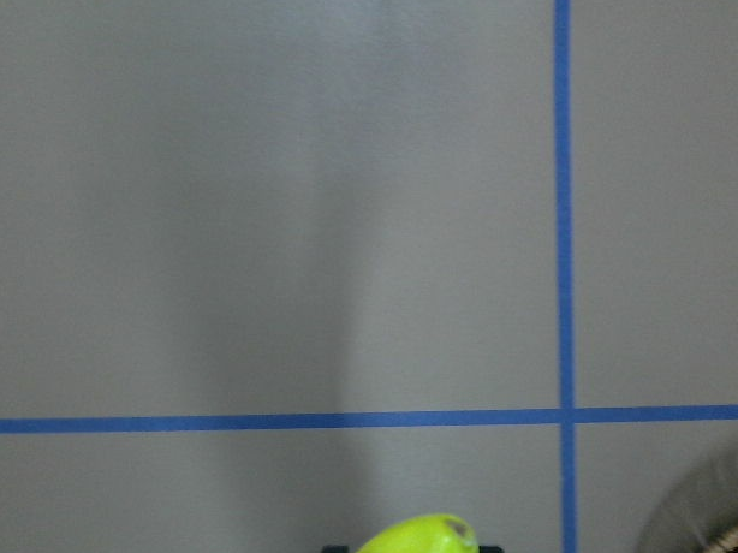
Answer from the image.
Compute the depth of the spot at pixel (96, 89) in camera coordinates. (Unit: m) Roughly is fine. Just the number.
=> 0.36
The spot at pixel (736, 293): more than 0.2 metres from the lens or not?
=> Yes
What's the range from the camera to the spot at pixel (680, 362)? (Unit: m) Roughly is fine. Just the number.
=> 0.36
